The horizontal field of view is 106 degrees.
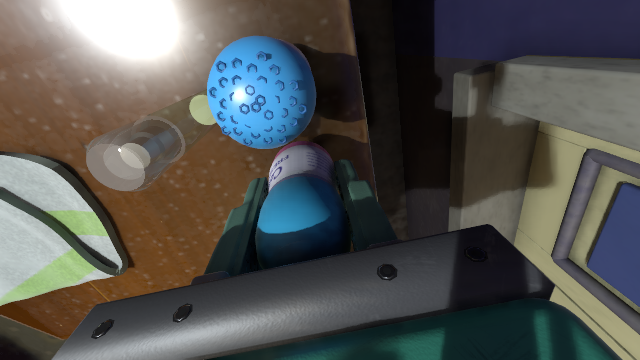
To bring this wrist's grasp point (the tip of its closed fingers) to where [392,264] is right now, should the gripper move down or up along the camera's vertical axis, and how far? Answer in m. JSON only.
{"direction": "down", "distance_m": 0.019}

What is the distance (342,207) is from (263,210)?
0.03m

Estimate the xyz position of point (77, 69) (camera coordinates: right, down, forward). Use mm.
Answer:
(-152, -69, 153)

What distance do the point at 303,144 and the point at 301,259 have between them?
3.21 inches

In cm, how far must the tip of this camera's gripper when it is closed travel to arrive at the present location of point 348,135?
5.9

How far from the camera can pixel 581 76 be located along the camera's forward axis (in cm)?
22.2

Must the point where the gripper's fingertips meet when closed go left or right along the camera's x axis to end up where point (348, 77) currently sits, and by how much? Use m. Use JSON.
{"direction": "right", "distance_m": 0.030}

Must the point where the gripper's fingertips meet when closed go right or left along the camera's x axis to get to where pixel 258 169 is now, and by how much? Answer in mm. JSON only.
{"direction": "left", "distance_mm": 39}

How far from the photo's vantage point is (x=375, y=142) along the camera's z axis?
89.7 cm

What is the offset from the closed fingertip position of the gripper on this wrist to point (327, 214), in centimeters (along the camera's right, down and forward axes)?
(1.3, 1.2, -5.8)

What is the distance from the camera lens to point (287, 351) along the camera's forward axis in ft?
0.15

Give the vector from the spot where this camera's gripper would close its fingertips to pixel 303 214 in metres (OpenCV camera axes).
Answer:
(0.004, 0.011, -0.061)

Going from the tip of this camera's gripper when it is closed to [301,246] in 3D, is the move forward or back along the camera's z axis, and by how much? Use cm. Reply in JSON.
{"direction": "back", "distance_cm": 6.6}

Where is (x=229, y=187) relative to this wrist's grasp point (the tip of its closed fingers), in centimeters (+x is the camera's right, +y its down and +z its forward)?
(-6.4, 0.5, 4.8)

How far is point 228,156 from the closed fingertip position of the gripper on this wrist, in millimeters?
72

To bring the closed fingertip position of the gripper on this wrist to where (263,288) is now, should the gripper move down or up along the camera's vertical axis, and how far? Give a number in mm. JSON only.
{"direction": "down", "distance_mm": 25}

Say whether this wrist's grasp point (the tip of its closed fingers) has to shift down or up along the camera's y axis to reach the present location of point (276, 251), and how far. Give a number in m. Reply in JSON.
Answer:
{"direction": "down", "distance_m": 0.024}

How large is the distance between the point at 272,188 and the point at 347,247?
4.6 centimetres

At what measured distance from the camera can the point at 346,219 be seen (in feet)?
0.34

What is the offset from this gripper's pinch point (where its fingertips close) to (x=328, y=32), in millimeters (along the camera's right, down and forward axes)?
(16, -94, 1)
